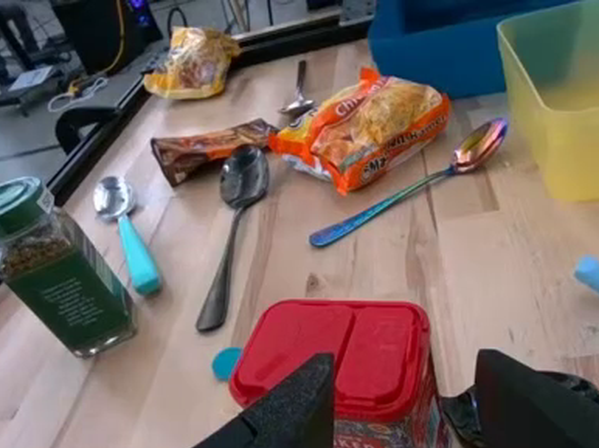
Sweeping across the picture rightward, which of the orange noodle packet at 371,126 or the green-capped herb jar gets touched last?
the orange noodle packet
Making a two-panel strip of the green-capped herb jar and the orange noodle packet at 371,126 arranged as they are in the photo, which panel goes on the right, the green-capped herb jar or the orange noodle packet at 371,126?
the orange noodle packet
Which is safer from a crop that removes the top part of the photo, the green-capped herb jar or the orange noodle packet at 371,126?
the green-capped herb jar
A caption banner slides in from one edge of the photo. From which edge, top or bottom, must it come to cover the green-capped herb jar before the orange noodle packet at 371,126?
bottom
